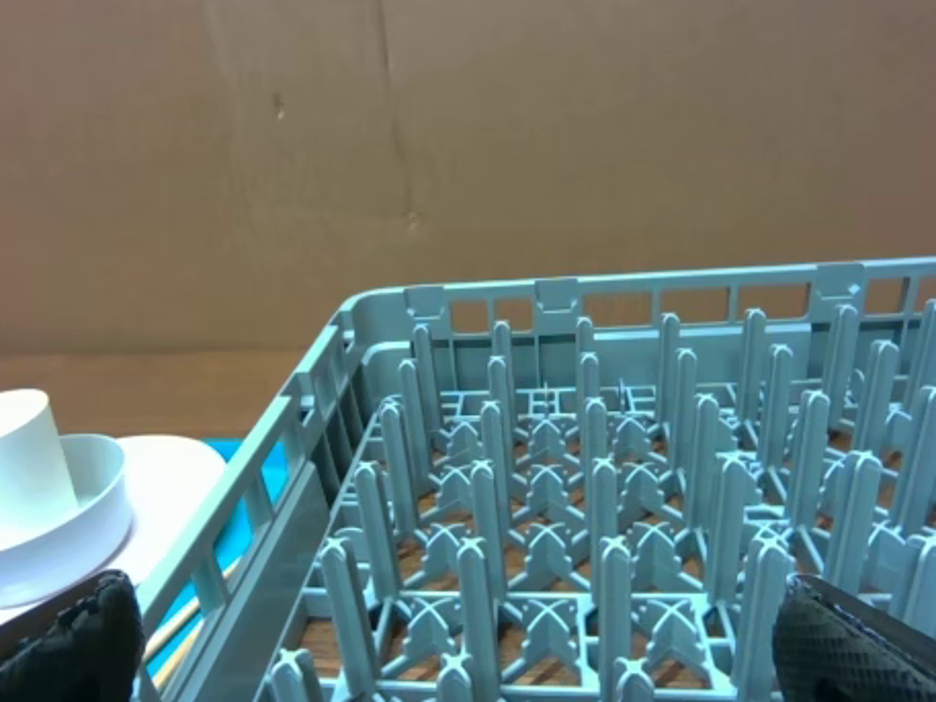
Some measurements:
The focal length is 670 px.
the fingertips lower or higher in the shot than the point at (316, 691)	higher
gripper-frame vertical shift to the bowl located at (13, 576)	down by 169 mm
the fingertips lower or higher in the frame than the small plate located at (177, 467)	lower
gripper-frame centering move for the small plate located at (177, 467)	left by 189 mm and down by 176 mm
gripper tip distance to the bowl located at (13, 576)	343 mm
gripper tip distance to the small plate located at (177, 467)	399 mm
